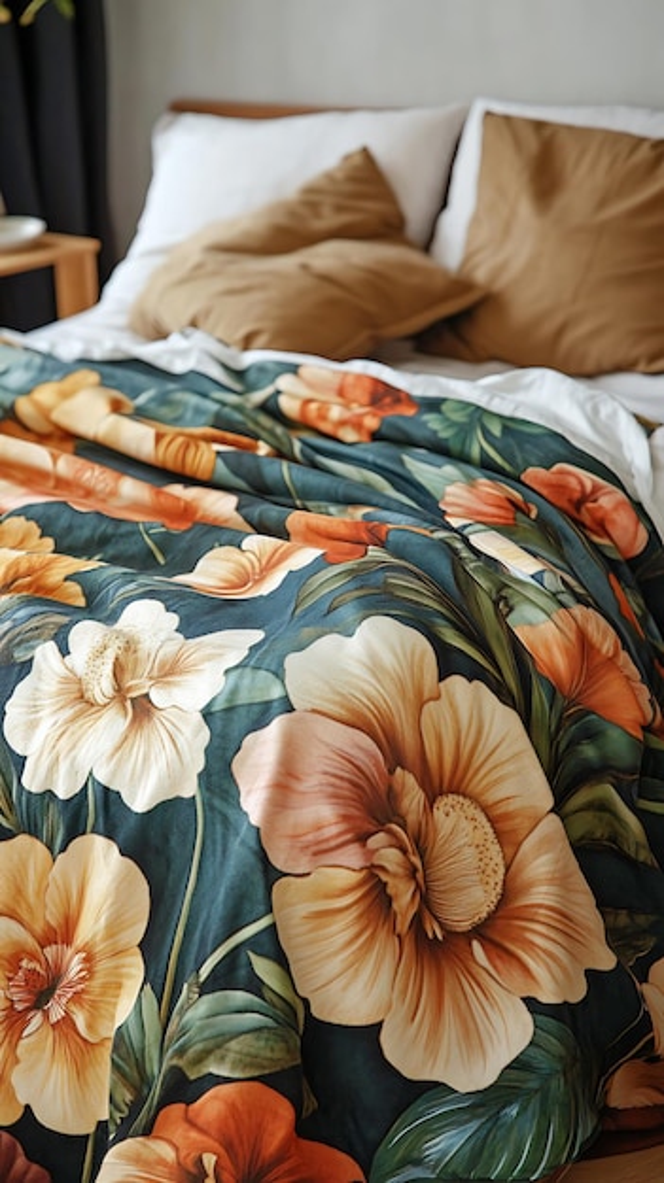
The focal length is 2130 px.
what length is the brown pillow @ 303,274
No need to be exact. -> The estimated length of the brown pillow @ 303,274 is 0.6m.
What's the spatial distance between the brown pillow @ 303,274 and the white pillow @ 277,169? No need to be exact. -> The actual distance between the brown pillow @ 303,274 and the white pillow @ 277,169 is close to 0.6m.
